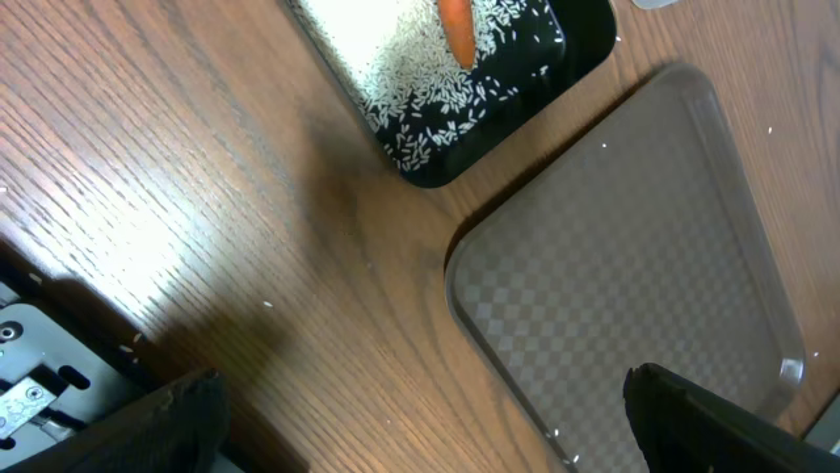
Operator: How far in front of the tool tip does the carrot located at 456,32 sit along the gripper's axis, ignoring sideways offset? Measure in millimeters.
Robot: 236mm
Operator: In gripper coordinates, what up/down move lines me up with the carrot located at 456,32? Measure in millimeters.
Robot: 71mm up
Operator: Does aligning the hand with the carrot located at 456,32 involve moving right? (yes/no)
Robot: yes
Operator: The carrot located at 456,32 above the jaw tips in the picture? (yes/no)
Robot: yes
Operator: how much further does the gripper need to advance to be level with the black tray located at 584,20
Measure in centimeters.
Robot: 26.5cm
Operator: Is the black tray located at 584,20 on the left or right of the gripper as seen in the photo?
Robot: right
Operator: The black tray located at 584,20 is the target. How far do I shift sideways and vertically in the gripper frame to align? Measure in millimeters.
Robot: 114mm right, 78mm up
